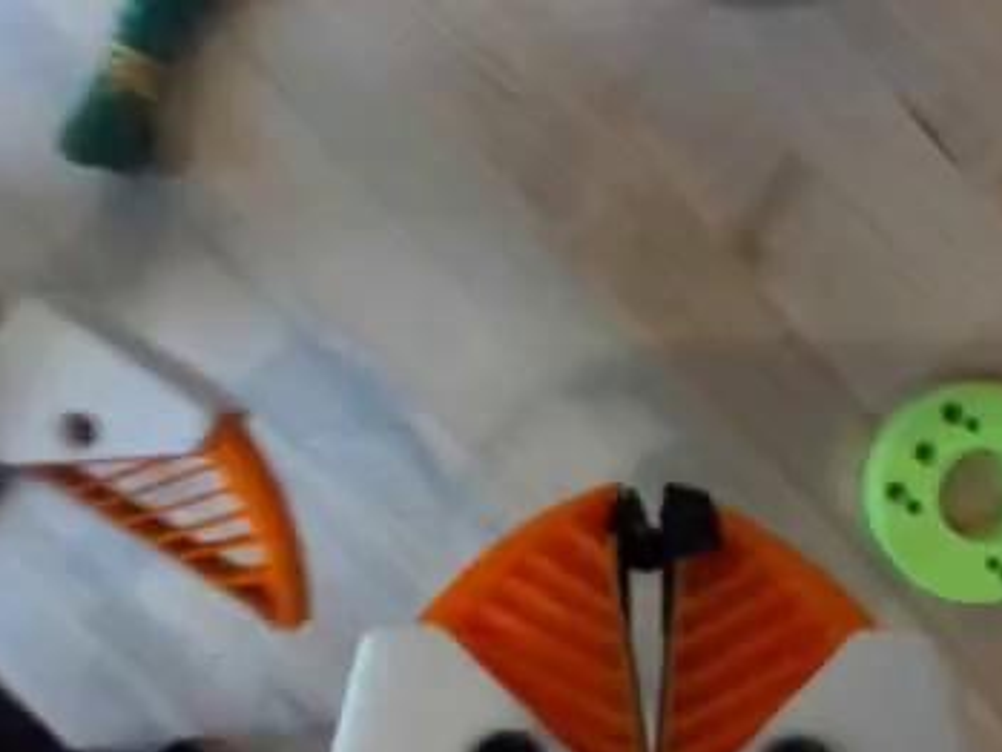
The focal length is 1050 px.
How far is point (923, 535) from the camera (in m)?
0.426
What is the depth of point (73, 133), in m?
0.398
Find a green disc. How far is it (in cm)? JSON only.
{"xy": [991, 564], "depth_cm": 43.5}
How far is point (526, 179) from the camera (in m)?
0.426
